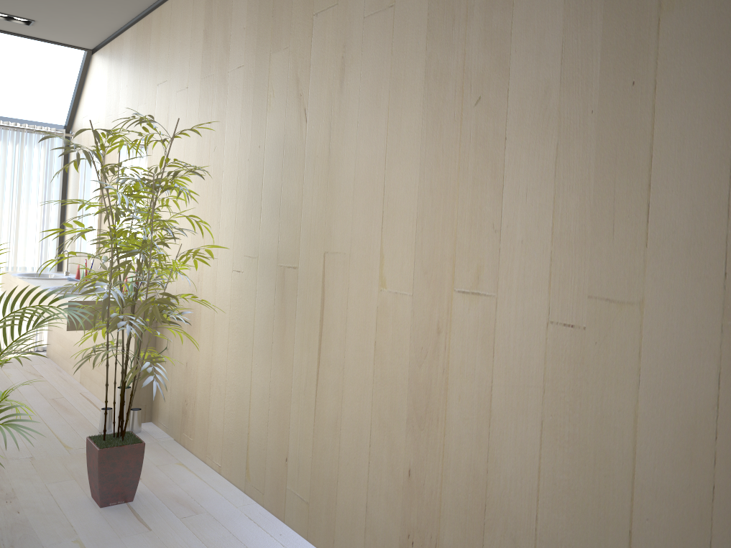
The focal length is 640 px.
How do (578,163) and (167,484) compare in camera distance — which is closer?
(578,163)

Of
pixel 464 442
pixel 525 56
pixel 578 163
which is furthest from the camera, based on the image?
pixel 464 442

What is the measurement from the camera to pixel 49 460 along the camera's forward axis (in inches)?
131

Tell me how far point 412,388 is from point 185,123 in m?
2.40

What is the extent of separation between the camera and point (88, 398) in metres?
4.53

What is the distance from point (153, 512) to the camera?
111 inches

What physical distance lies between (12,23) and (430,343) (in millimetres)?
4582

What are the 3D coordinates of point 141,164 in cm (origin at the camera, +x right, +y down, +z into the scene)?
(-155, -76, 438)

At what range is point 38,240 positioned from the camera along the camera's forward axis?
19.2ft

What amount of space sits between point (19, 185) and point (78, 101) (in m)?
0.94

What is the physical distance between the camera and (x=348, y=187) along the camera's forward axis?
96.6 inches

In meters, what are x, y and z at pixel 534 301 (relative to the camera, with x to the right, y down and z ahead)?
(0.47, 0.07, 1.76)

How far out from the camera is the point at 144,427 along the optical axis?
396cm

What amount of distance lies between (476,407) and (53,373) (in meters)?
4.37

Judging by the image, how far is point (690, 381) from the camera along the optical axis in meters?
1.43

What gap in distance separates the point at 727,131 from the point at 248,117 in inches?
89.8

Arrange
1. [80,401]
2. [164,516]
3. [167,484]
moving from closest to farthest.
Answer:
[164,516] → [167,484] → [80,401]

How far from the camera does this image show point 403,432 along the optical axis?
7.18 ft

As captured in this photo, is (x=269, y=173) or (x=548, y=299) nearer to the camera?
(x=548, y=299)

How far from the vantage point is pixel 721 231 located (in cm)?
138

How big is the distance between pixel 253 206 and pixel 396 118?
1.08 metres

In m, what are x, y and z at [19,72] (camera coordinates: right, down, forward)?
(-7.96, -4.63, 14.35)

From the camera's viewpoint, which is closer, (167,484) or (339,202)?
(339,202)
